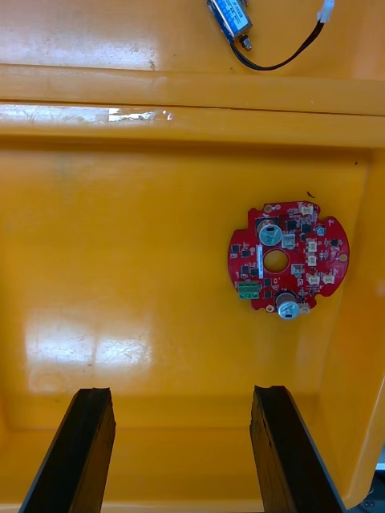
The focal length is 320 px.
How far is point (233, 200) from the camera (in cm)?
23.5
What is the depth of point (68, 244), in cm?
24.3
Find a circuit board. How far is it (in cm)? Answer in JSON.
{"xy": [316, 255], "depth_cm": 23.6}
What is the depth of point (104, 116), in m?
0.15
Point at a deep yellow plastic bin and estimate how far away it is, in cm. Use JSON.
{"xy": [126, 168], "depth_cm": 22.5}
